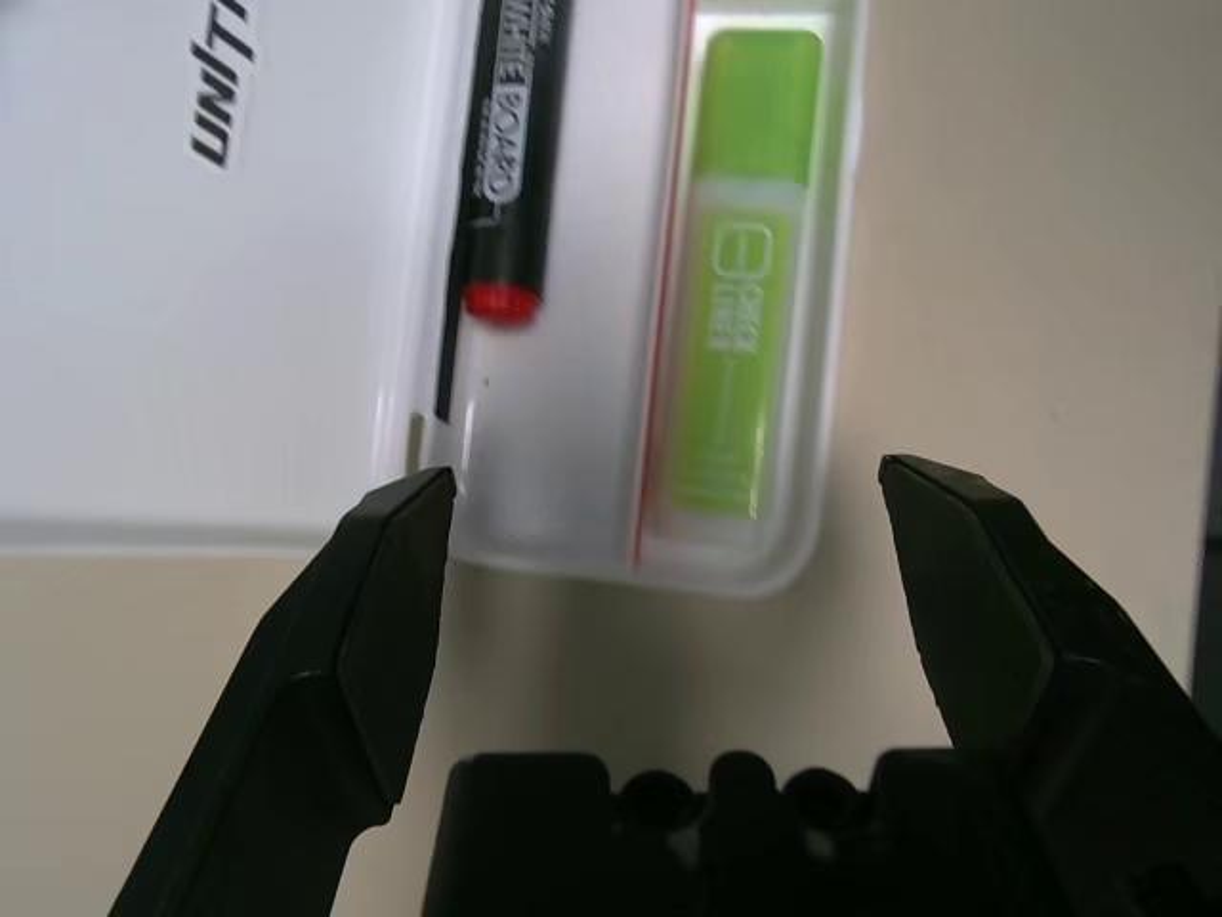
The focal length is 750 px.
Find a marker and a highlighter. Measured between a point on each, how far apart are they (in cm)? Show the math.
Marker: pixel (499, 256), depth: about 16.2 cm
Highlighter: pixel (753, 151), depth: about 16.0 cm
Difference in the image plane: about 5.9 cm
Depth difference = 16.2 - 16.0 = 0.2 cm
Distance = sqrt(difference in the image plane^2 + depth difference^2) = sqrt(5.9^2 + 0.2^2) = 5.9 cm
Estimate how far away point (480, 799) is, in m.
0.062
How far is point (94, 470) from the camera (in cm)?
12.6
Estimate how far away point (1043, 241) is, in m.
0.165
